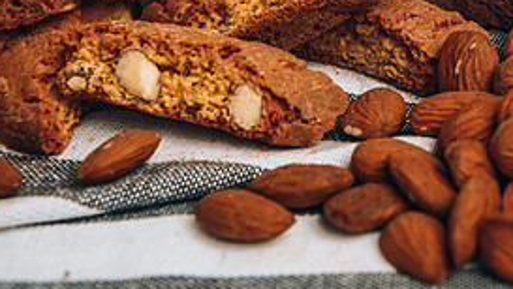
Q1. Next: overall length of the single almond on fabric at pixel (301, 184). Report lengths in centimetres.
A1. 2.2 cm end to end.

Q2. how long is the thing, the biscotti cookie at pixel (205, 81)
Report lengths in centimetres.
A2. It measures roughly 6.2 cm.

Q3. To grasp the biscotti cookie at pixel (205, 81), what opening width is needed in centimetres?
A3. Around 2.0 cm, I'd say.

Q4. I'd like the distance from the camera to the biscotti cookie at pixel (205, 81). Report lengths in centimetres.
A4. 29.6 cm.

